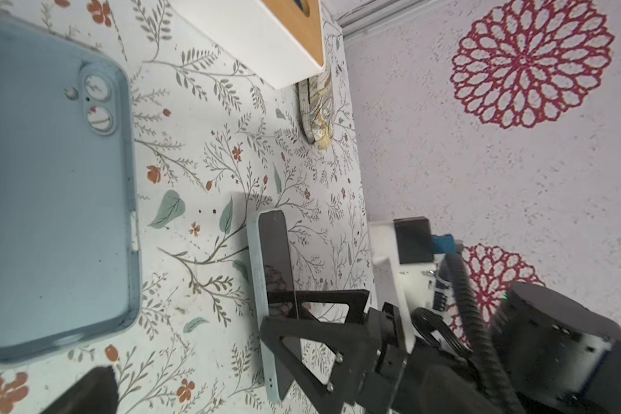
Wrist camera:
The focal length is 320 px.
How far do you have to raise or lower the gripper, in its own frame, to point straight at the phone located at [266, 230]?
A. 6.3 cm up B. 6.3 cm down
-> B.
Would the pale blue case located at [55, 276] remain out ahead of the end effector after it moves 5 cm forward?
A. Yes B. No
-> A.
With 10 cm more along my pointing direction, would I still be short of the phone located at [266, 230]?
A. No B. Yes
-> B.
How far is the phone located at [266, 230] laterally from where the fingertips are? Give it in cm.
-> 0.8 cm left.
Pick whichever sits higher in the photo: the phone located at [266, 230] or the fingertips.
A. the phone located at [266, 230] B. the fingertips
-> A.
